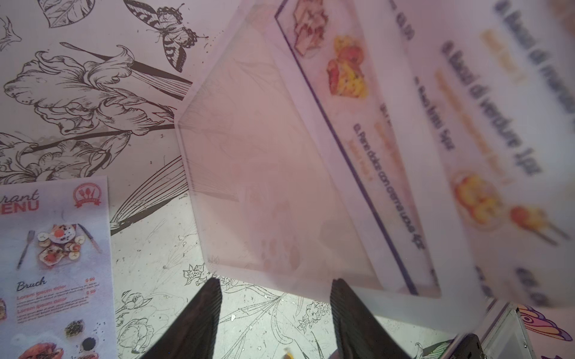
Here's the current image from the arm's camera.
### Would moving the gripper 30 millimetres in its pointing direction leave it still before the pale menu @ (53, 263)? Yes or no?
yes

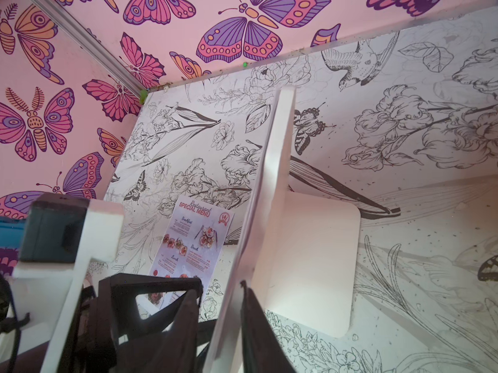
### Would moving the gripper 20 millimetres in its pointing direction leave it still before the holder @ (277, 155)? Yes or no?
yes

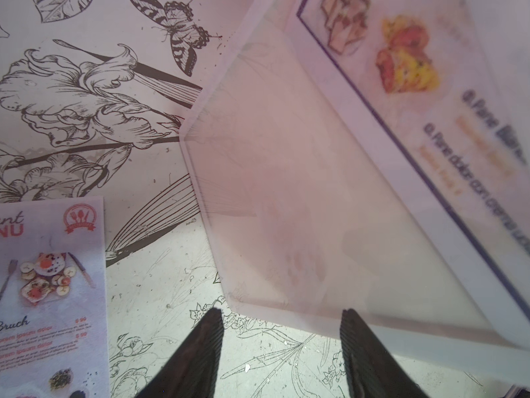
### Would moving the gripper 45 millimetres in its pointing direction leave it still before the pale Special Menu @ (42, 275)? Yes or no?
yes

